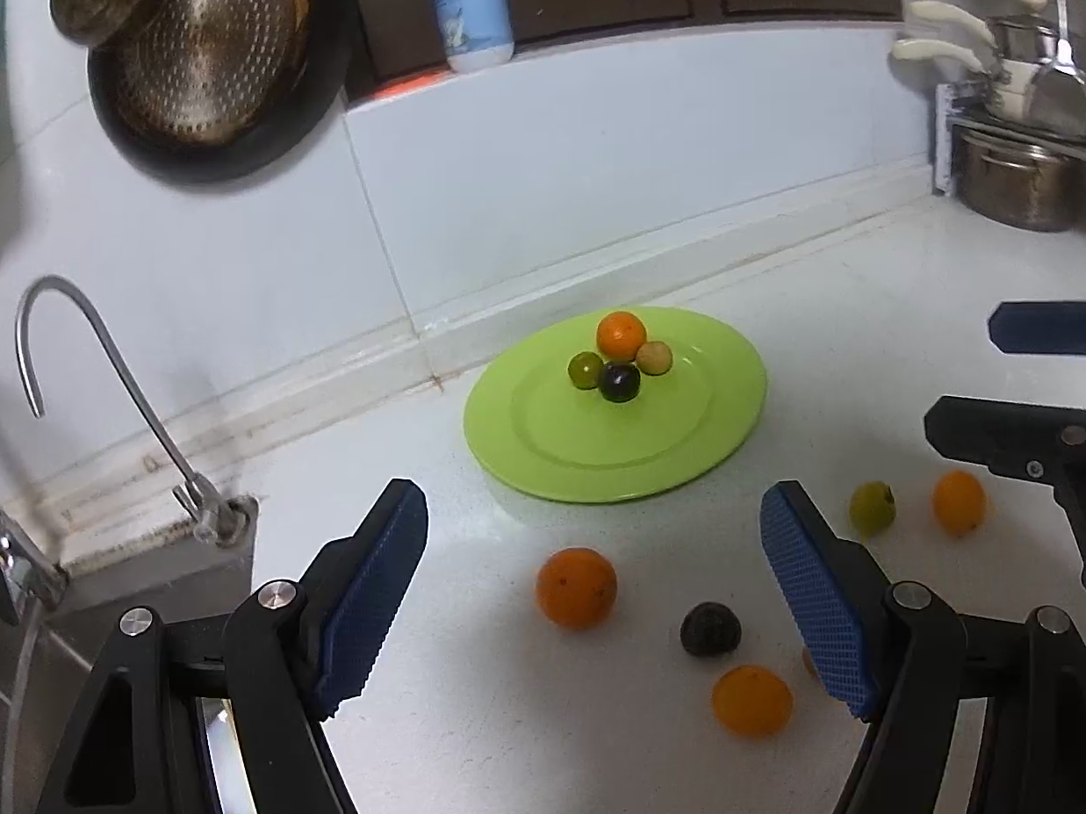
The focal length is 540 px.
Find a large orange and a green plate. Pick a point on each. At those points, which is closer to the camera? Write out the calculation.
Large orange: pixel (576, 587), depth ~ 23.5 cm
Green plate: pixel (693, 444), depth ~ 32.6 cm
Comparison: 23.5 < 32.6
Closer: large orange
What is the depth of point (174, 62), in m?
0.244
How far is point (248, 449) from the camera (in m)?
0.413
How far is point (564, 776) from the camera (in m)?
0.178
